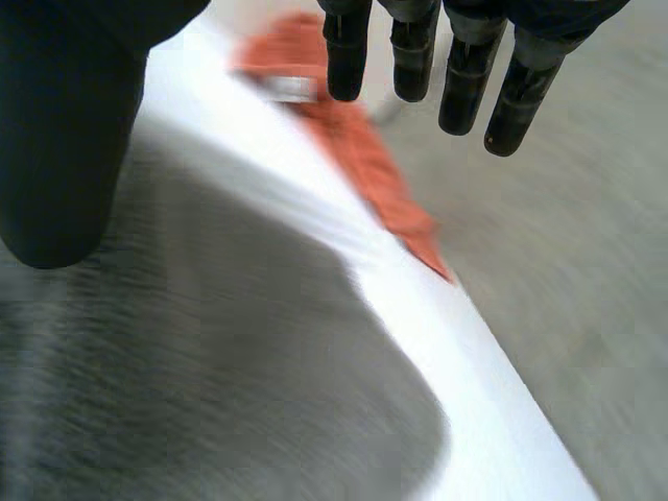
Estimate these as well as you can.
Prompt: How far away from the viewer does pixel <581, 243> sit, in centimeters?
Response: Roughly 58.5 centimeters from the viewpoint.

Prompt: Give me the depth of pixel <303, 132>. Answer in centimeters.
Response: The camera is 60.0 centimeters from pixel <303, 132>.

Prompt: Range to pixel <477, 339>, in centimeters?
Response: It's about 56.2 centimeters away.

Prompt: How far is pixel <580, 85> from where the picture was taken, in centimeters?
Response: Around 63.7 centimeters.

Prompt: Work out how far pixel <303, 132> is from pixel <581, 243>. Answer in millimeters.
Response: approx 432 millimeters

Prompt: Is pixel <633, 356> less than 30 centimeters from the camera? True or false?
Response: false

